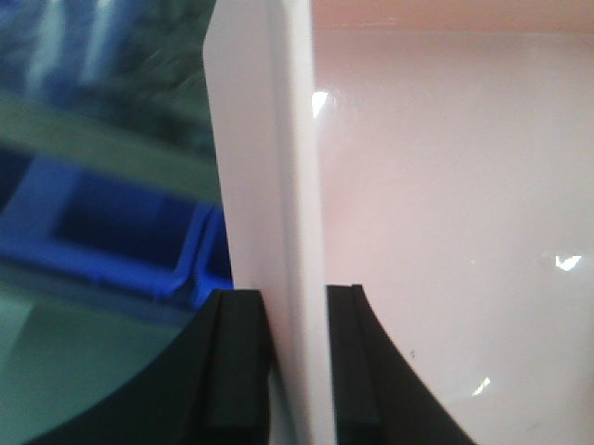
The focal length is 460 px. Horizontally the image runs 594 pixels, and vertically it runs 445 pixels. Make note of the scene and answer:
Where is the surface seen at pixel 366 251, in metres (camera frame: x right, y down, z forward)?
(0.033, 0.021, 0.191)

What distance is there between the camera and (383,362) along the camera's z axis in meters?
0.078

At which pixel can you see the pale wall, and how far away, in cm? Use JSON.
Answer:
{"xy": [279, 185], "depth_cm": 9.0}

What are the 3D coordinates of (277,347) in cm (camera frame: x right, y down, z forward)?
(-0.2, 3.0, 9.3)

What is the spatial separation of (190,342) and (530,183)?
7.23 inches

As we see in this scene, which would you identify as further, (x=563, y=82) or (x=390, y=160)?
(x=563, y=82)

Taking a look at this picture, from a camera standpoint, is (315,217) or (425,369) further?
(425,369)

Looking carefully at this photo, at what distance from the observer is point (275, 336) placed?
9.4 centimetres

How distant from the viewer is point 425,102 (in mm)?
195

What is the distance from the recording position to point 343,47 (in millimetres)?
186

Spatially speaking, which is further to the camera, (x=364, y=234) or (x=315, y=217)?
(x=364, y=234)

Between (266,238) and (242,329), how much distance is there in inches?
0.93

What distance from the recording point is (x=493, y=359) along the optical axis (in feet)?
0.681

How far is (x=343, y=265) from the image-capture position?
18.9 centimetres

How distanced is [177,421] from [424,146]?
160 mm

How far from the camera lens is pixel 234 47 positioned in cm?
12.3

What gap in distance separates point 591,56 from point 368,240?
0.464ft

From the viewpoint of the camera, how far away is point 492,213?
0.674 ft
